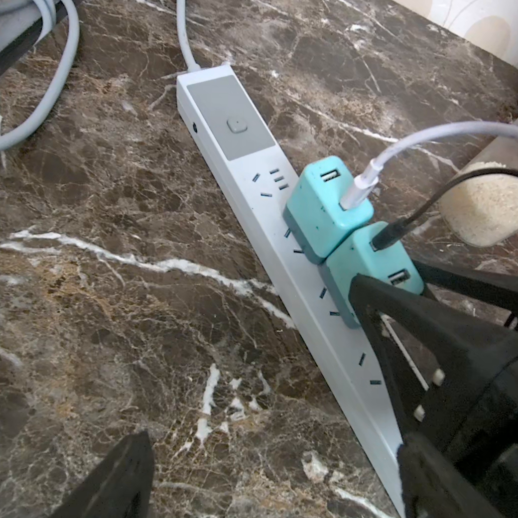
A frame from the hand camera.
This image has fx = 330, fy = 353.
Query: vertical gripper-frame offset to the white power strip at (243,182)?
A) 0.033 metres up B) 0.033 metres down
Result: A
Query: If the gripper moves 0.07 metres in the direction it points, is it still short of the white power strip at (243,182), or not?
A) No B) Yes
Result: B
Query: Relative to the hand, does the white power strip at (243,182) fall on the left or right?
A) left B) right
Result: A
